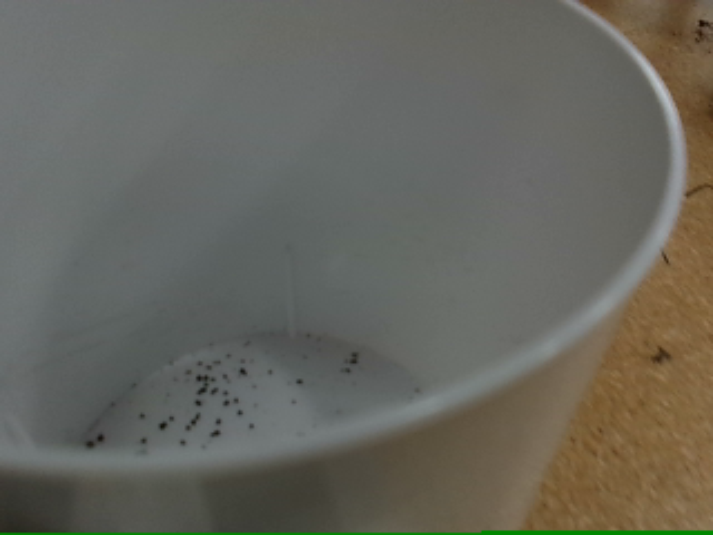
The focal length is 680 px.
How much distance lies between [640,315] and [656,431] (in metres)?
0.051

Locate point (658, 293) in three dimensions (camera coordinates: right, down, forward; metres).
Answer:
(0.107, 0.010, 0.253)

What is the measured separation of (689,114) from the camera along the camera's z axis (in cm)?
36.7

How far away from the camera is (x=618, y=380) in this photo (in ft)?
0.716

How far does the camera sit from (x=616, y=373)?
0.220 meters

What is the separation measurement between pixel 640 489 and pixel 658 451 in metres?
0.016

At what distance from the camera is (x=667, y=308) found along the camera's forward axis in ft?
0.811

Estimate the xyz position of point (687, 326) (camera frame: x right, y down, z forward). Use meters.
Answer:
(0.112, 0.021, 0.241)

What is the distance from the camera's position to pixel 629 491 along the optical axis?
0.616 feet

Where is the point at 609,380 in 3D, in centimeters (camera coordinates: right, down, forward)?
(7.7, 3.6, 21.8)

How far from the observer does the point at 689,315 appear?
9.65 inches

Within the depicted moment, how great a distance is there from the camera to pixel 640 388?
21.6cm

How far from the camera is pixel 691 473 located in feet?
0.636

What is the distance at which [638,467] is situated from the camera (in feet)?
0.637

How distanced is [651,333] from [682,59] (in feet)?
0.839

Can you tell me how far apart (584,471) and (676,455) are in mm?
29
